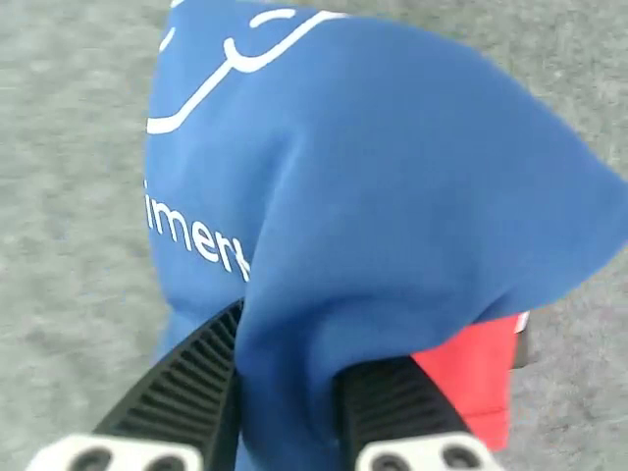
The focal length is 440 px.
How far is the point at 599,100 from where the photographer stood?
0.30m

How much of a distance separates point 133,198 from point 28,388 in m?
0.12

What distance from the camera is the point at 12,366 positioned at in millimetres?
252

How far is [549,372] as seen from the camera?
0.956 ft

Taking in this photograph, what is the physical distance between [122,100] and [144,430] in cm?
23.3

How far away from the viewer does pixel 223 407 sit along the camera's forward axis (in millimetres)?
89

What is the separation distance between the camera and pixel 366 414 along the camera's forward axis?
8.8cm

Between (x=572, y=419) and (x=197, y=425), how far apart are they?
29.4 cm

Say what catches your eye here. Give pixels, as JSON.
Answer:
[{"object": "red shirt", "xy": [470, 379]}]

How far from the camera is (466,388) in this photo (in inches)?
8.07

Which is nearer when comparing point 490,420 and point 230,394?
point 230,394

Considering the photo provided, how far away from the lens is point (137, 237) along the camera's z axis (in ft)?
0.86

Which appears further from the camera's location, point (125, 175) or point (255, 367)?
point (125, 175)

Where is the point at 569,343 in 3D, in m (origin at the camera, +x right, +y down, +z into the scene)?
(0.163, 0.071, 0.294)

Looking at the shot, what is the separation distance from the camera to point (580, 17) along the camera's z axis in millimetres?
298

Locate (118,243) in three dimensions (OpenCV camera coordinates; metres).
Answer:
(-0.121, 0.005, 0.261)

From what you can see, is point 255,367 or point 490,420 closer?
point 255,367
